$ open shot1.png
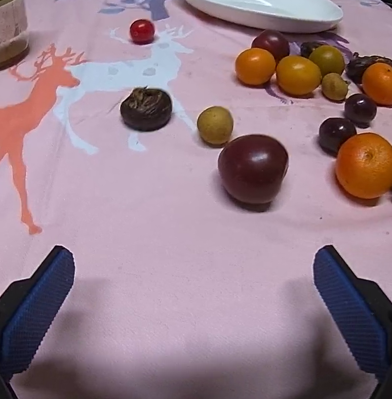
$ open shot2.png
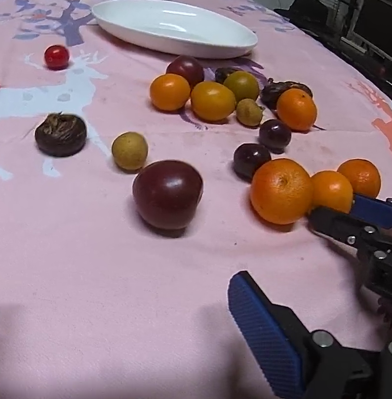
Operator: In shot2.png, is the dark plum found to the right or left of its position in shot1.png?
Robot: left
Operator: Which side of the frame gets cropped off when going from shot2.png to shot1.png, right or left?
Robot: right
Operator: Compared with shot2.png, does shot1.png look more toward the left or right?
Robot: left
